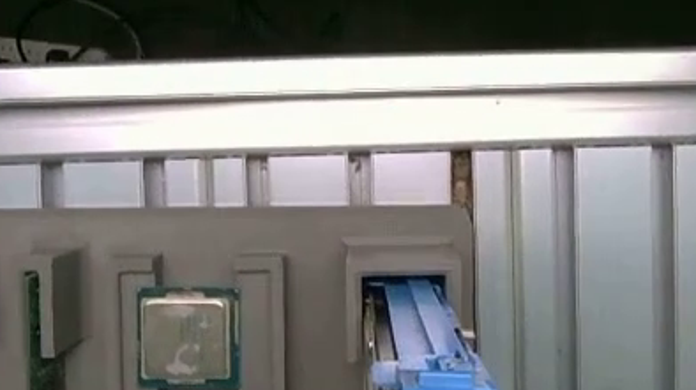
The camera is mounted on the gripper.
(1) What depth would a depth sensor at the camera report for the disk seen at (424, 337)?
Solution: Estimated at 17.8 centimetres.
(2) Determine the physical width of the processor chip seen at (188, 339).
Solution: About 3.6 centimetres.
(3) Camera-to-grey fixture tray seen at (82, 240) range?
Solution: Close to 26.2 centimetres.
